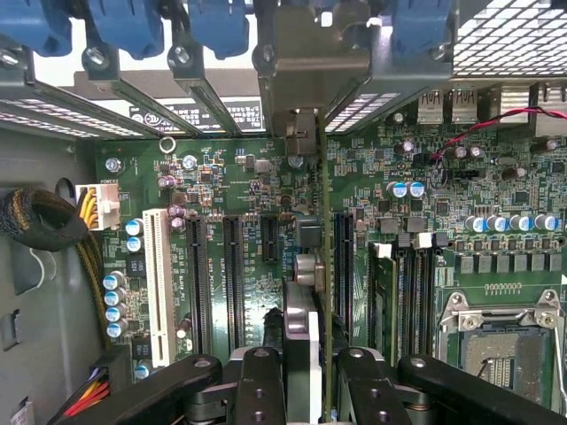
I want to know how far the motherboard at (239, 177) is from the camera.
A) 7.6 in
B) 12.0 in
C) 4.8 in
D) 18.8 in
A
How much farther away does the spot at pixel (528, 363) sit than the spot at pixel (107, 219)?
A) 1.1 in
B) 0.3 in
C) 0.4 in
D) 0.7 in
A
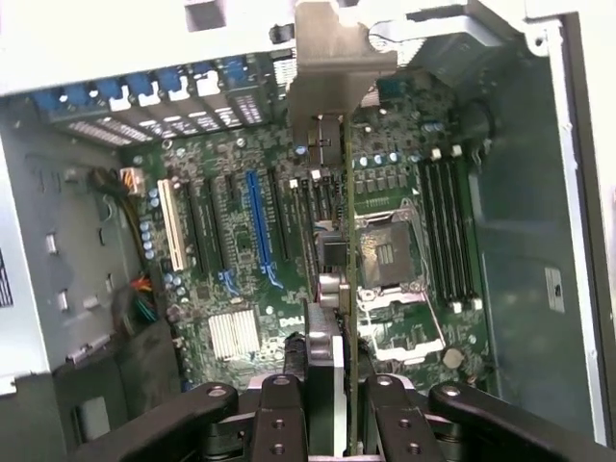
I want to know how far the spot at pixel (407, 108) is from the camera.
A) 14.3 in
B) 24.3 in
A
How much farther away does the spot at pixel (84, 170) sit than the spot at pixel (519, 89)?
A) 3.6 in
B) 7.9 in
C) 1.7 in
C
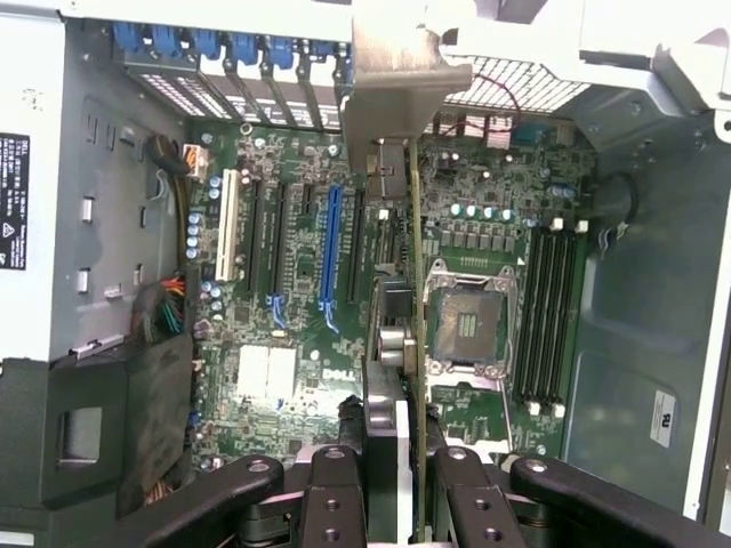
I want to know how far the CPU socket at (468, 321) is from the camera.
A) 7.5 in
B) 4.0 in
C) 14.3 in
C
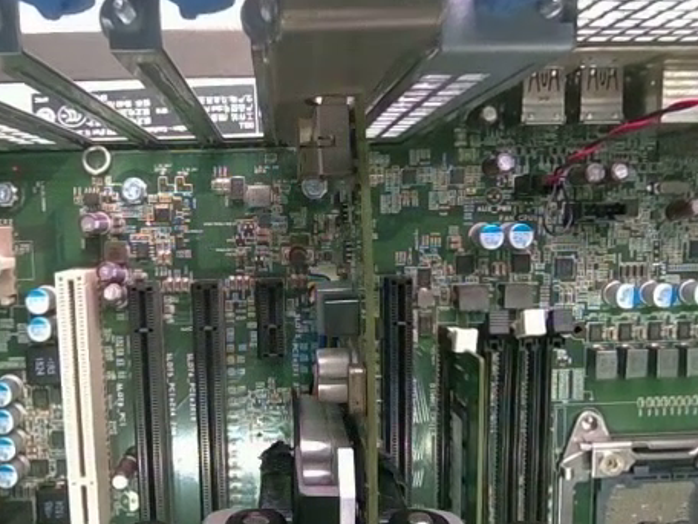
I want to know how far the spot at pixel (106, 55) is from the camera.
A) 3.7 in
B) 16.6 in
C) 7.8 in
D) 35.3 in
A
